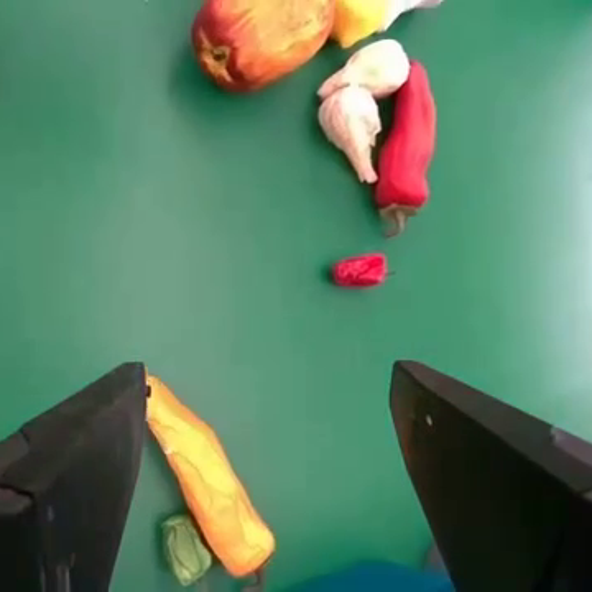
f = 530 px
Q1. What translation, sideways and vertical only, points the jaws at the garlic bulb at (349, 115) in cm?
A1. right by 7.5 cm / up by 4.2 cm

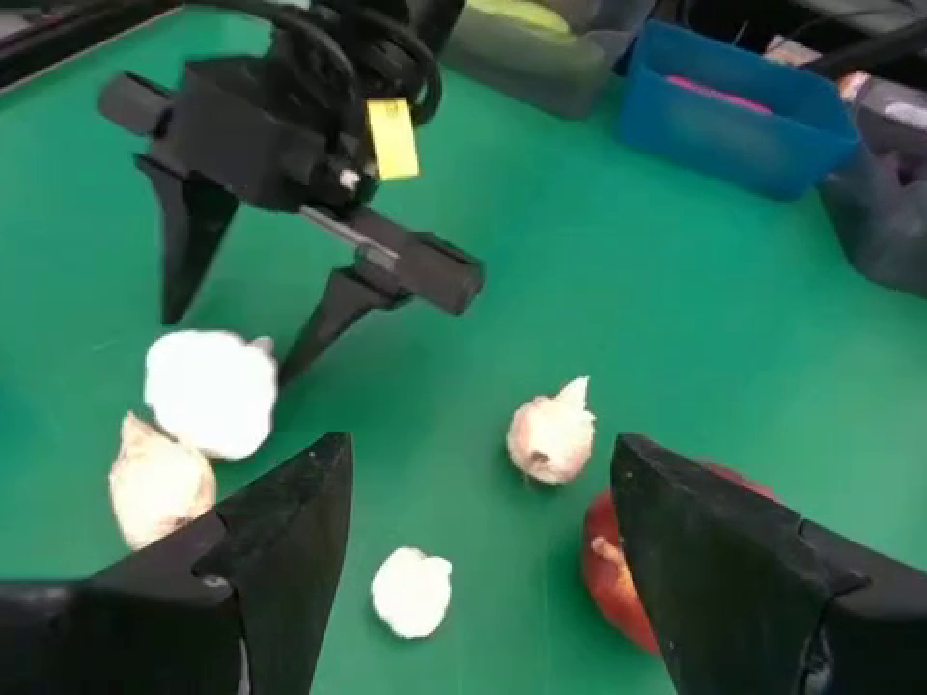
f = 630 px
Q2. What translation, sideways and vertical only, points the jaws at the red apple in cm?
A2. right by 6.9 cm / down by 11.2 cm

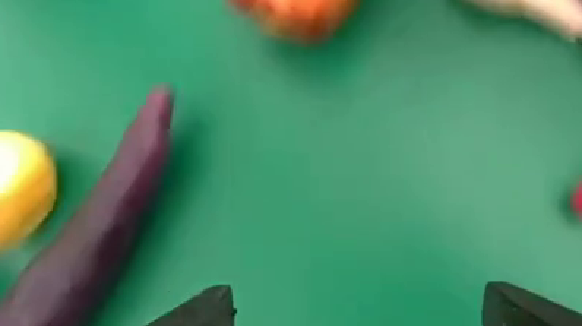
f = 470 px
Q3. What translation, sideways and vertical only, points the jaws at the eggplant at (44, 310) in cm?
A3. left by 13.9 cm / down by 6.4 cm

